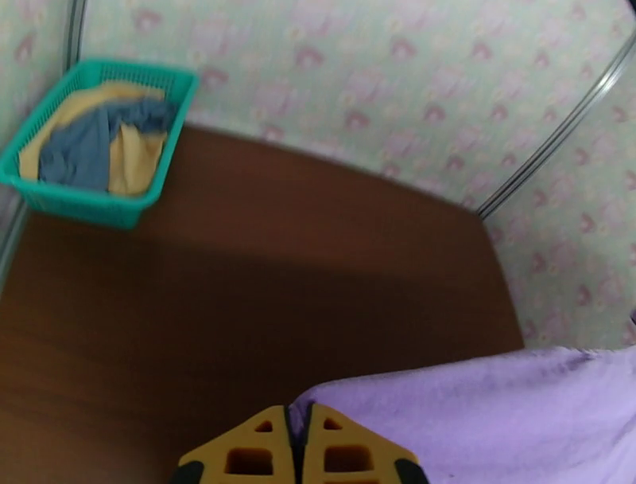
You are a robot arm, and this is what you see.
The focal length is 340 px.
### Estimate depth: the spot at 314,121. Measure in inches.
approximately 26.8 in

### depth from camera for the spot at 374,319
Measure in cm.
approximately 53.8 cm

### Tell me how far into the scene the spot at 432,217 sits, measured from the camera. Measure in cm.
approximately 78.1 cm

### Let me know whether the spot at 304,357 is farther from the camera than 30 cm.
yes

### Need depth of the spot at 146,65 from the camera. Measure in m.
approximately 0.498 m

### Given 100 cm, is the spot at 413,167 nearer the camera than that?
yes

